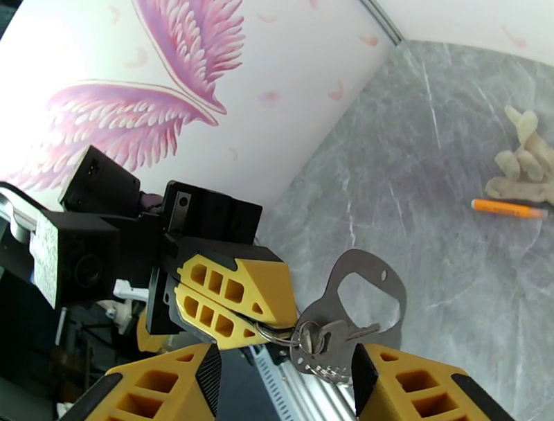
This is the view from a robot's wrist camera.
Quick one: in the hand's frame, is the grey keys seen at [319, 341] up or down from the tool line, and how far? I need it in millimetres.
32 millimetres down
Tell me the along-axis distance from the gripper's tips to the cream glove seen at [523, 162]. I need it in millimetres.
238 millimetres
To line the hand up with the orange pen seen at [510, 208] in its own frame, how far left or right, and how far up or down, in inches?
12 inches to the right and 2 inches down
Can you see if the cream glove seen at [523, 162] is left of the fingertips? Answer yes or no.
No
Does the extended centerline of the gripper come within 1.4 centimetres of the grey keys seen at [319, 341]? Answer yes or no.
No
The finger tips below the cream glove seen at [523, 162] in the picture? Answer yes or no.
Yes
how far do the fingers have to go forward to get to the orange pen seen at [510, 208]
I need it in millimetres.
223 millimetres
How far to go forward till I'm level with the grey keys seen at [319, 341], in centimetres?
3 centimetres
